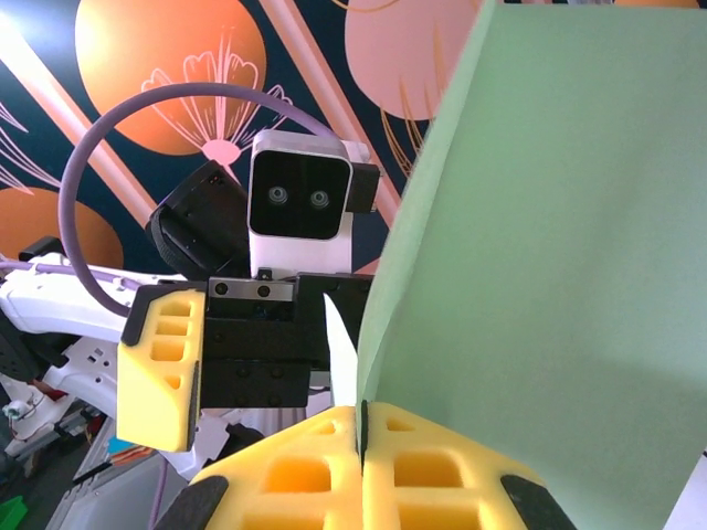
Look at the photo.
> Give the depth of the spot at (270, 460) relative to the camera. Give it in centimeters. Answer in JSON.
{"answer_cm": 6.9}
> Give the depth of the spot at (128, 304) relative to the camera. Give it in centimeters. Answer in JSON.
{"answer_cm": 34.7}
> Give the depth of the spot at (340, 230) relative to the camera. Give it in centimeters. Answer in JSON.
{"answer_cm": 21.1}
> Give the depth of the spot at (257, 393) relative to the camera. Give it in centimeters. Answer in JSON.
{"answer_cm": 21.2}
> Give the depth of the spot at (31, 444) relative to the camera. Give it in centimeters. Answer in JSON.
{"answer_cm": 117.4}
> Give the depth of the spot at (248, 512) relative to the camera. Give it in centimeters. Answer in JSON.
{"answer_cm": 5.7}
